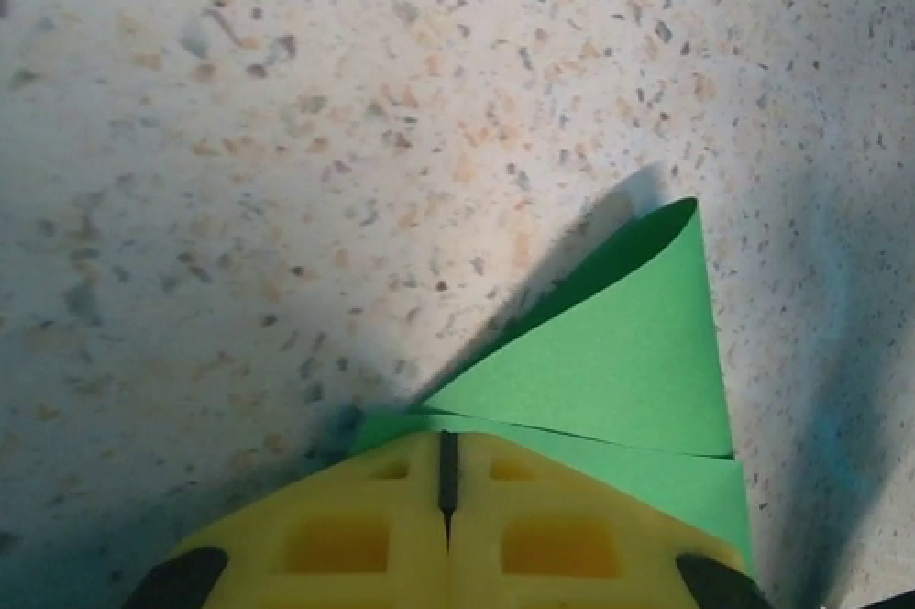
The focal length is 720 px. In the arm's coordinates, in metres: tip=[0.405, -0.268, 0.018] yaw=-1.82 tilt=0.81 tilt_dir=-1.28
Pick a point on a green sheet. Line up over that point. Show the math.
Green sheet: pixel (600, 382)
Going straight down, the gripper lands at: (421, 460)
Offset right in the image ≈ 0.034 m
Offset up in the image ≈ 0.005 m
Image right, in the arm's axes = (cos(yaw), sin(yaw)) = (cos(-1.82), sin(-1.82)) = (-0.247, -0.969)
Image up, in the arm's axes = (-sin(yaw), cos(yaw)) = (0.969, -0.247)
Move = offset right × image right + offset up × image up = 0.034 × (-0.247, -0.969) + 0.005 × (0.969, -0.247) = (-0.004, -0.034) m
Goal = tip + move = (0.405, -0.268) + (-0.004, -0.034) = (0.401, -0.302) m
Distance to move = √((-0.004)² + (-0.034)²) = 0.034 m
Lined up before the move (within 0.02 m)? 0.034 ≥ 0.02, so no
